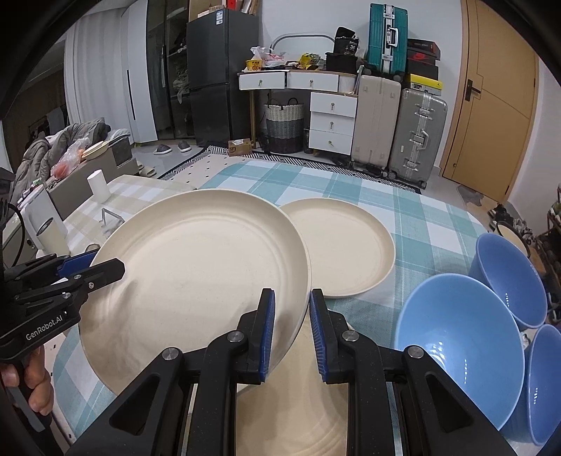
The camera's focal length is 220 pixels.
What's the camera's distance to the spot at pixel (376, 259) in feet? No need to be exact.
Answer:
1 ft
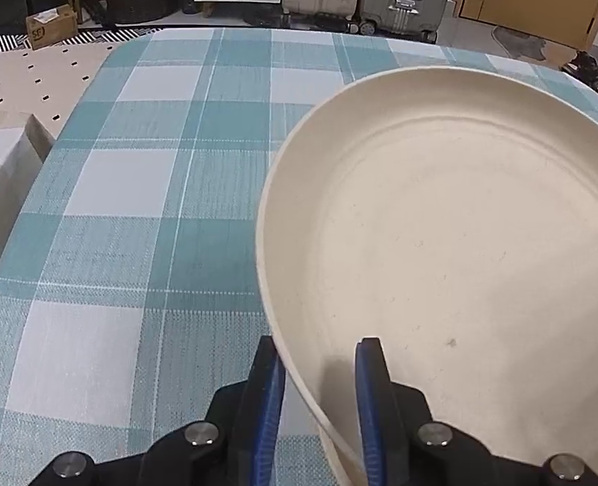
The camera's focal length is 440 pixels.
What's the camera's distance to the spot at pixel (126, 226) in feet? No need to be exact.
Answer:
1 ft
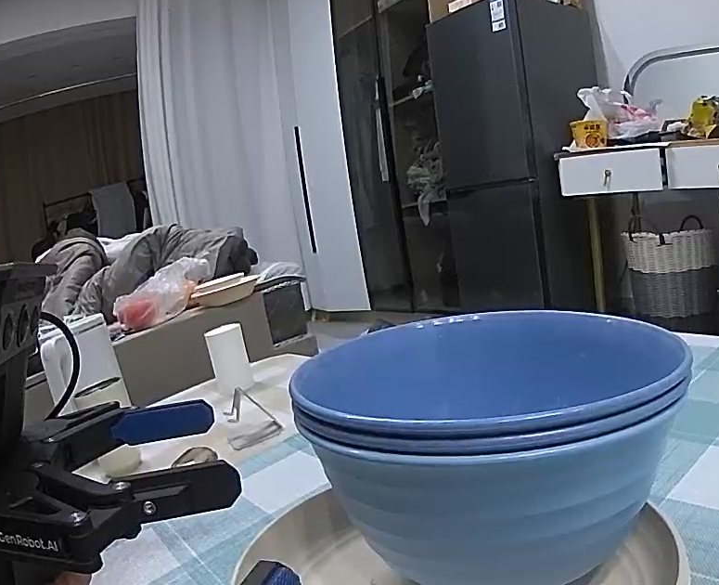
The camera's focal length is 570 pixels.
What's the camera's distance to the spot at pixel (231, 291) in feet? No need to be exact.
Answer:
5 ft
